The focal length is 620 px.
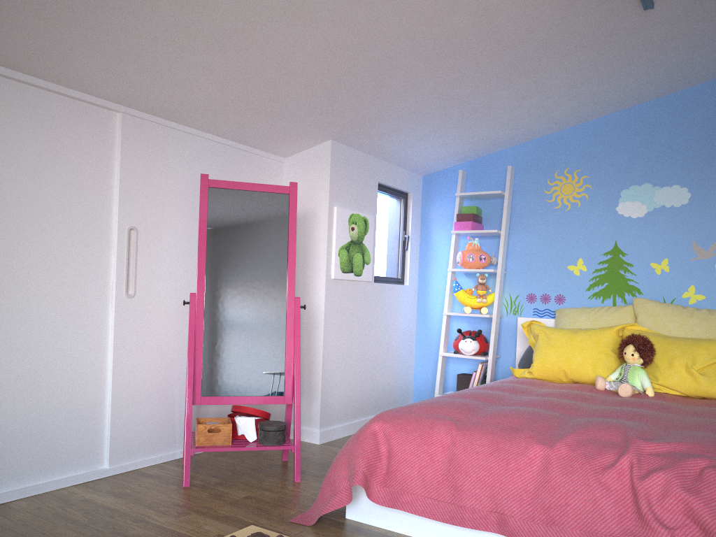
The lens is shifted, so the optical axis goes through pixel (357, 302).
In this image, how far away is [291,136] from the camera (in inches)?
142

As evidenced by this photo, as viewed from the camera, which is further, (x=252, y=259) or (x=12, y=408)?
(x=252, y=259)

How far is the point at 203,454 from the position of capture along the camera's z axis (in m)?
3.42

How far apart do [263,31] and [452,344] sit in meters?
2.75

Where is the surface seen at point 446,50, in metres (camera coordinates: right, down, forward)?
(0.41, -1.17, 2.87)

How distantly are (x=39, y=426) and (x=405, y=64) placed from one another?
233 centimetres

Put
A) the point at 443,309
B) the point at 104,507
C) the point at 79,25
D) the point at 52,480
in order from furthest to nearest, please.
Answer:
the point at 443,309
the point at 52,480
the point at 104,507
the point at 79,25

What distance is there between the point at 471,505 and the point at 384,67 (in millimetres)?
2000

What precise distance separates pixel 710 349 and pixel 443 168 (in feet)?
7.43

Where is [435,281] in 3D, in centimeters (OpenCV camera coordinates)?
(59, -16, 468)

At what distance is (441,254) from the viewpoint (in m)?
4.66

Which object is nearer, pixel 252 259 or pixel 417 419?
pixel 417 419

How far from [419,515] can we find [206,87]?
6.87 feet

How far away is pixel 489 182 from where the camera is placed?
446 cm

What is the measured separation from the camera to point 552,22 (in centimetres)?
276

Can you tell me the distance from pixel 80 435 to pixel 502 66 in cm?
271

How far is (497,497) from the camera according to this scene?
83.7 inches

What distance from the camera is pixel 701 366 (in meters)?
3.09

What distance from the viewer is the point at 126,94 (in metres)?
2.82

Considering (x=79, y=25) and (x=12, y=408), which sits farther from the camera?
(x=12, y=408)

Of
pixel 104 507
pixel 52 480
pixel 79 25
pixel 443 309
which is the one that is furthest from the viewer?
pixel 443 309

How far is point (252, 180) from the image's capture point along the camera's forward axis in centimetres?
371

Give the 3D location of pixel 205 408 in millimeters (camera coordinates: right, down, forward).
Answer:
(-852, 594, 3467)
